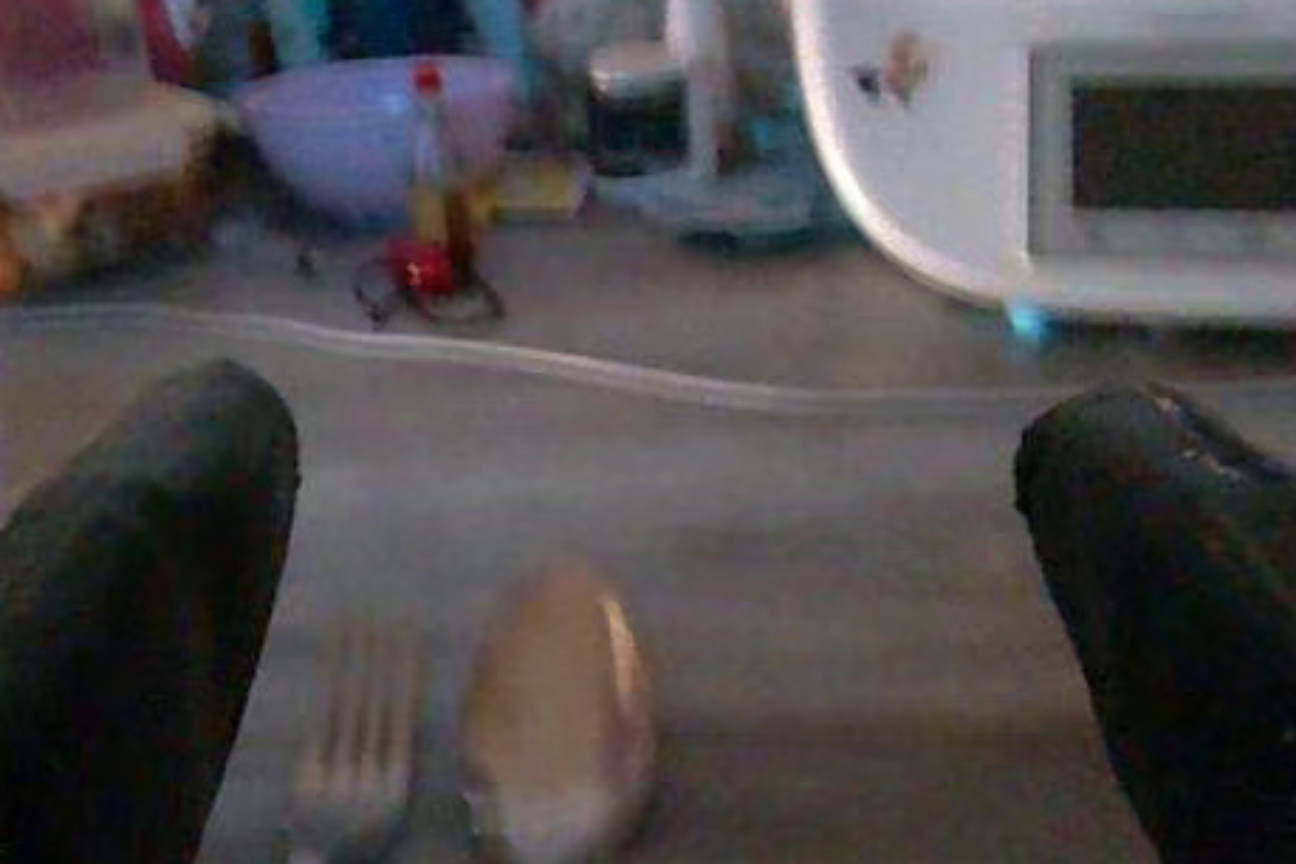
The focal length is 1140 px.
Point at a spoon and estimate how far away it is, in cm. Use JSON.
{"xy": [560, 735], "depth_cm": 22.3}
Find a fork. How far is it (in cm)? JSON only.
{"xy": [351, 777], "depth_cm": 22.3}
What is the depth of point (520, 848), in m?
0.204
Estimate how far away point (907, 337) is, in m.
0.407
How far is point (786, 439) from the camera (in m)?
0.345
